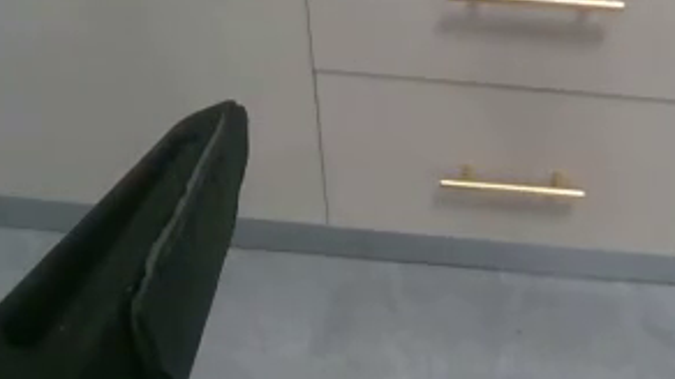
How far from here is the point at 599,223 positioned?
0.777 meters

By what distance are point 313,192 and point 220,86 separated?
15.3 cm

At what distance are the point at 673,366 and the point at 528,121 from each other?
35.0 centimetres

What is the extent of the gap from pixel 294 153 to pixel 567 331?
372mm

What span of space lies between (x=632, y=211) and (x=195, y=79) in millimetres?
459

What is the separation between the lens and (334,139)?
773mm

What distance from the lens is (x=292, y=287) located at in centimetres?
93.9

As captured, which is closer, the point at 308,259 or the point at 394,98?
the point at 394,98

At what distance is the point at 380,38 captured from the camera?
0.678 metres

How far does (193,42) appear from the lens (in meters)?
0.728

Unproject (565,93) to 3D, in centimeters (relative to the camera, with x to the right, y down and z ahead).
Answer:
(21.0, -8.8, 67.6)

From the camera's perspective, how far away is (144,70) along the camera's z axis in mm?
765

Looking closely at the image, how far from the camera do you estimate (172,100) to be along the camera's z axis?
78.4 cm

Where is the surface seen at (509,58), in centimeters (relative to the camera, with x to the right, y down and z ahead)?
(15.4, -11.7, 66.3)

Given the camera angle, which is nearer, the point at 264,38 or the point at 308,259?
the point at 264,38

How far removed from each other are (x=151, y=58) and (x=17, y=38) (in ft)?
0.416

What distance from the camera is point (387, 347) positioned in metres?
0.861

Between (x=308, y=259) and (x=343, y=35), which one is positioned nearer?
(x=343, y=35)

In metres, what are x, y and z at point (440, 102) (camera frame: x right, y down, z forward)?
(0.098, -0.082, 0.712)

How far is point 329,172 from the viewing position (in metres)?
0.805

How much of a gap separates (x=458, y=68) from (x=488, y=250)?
30.0 cm
